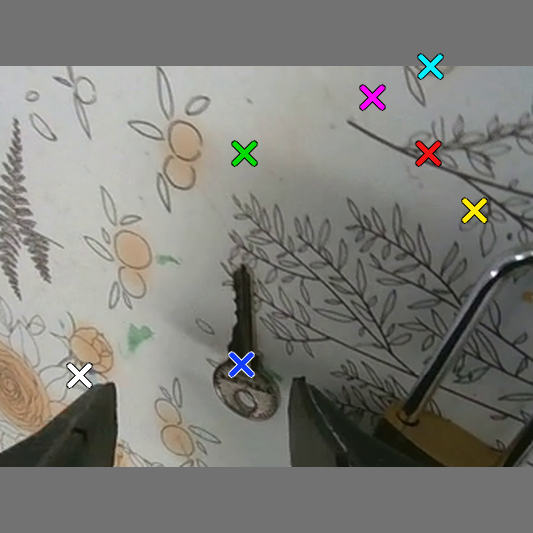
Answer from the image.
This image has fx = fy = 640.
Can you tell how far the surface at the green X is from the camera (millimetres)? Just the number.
139
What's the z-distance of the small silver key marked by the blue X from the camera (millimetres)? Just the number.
162
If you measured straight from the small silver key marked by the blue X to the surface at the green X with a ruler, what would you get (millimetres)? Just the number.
54
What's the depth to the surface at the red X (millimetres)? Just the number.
119
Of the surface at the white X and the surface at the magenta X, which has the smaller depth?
surface at the magenta X
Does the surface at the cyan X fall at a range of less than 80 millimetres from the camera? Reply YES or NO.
NO
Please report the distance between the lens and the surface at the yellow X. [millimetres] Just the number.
119
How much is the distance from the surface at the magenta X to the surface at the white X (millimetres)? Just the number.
132
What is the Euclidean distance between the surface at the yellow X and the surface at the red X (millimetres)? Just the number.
13
